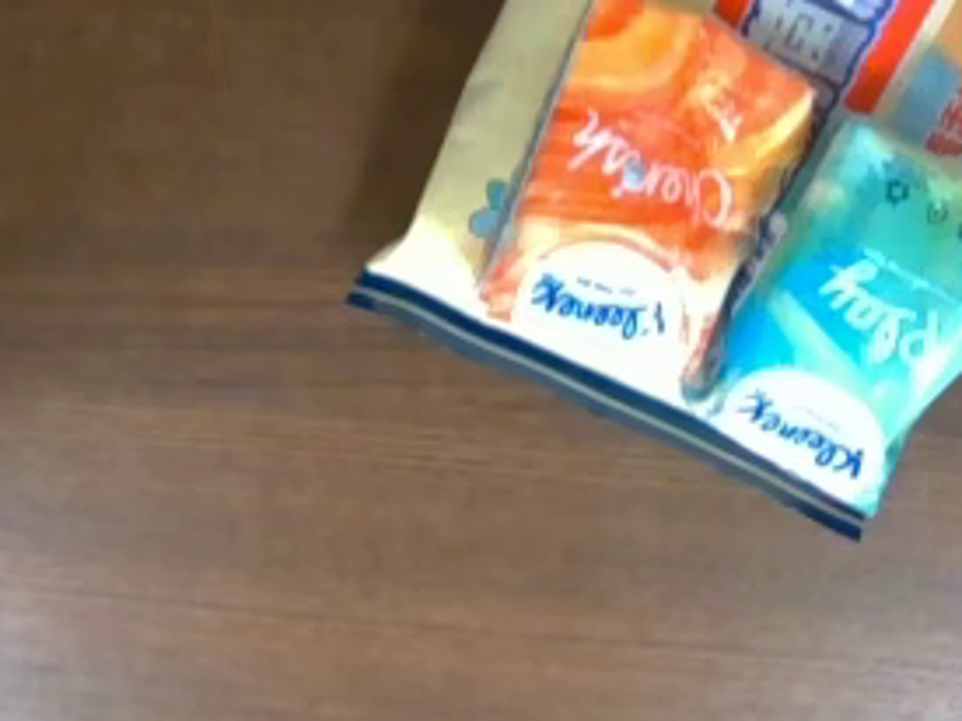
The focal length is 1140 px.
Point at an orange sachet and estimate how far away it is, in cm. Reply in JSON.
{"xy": [673, 138], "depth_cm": 24.1}
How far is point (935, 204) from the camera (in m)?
0.23
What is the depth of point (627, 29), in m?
0.24
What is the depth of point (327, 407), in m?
0.30
